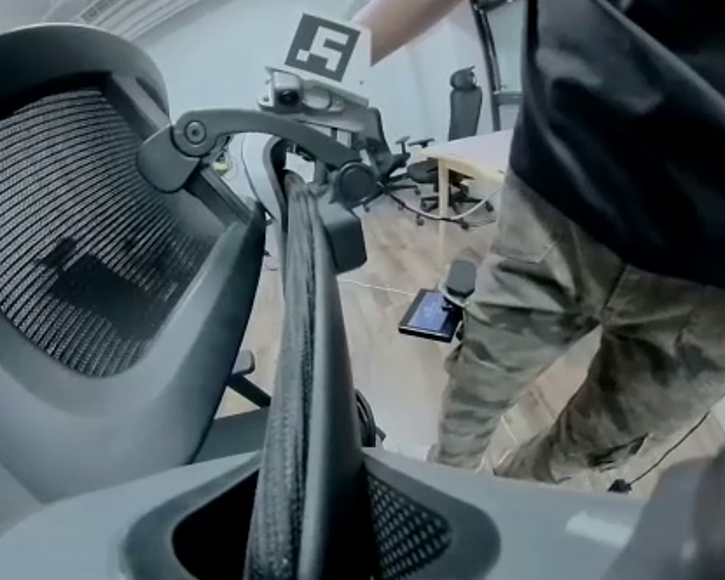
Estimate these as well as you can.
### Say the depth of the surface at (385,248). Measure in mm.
2119 mm.

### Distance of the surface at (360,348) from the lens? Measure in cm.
136.4 cm.

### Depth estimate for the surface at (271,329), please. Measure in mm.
1637 mm.

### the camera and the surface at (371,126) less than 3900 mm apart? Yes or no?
Yes.

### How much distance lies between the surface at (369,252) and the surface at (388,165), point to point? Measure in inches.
38.1 in.

